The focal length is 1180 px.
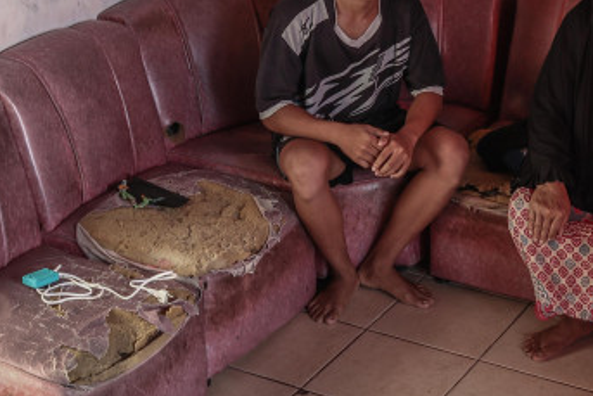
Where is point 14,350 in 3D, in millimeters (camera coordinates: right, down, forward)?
(-669, 360, 2916)

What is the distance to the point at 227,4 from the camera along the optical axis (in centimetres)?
422

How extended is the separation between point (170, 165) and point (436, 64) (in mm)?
935

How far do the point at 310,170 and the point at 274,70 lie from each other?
350 millimetres

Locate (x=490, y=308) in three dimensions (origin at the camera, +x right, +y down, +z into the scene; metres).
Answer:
(0.63, 0.36, 3.82)

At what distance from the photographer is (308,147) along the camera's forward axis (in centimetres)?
359

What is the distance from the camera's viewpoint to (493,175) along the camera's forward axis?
12.7 ft

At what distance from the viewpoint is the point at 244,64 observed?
4238 millimetres

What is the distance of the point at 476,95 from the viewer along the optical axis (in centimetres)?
427

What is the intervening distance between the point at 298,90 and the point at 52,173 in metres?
0.80

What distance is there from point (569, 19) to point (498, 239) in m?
0.75

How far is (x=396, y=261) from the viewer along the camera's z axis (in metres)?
4.00

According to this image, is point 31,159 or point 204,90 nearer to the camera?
point 31,159

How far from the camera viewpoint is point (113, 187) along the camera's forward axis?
12.3ft

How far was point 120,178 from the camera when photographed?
12.4 feet

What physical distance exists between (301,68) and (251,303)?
770mm

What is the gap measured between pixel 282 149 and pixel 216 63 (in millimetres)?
630

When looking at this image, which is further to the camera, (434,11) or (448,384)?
(434,11)

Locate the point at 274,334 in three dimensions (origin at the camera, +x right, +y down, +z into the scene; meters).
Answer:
(-0.07, 0.42, 3.71)

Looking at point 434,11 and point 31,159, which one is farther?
point 434,11

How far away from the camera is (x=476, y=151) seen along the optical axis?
4.00 meters
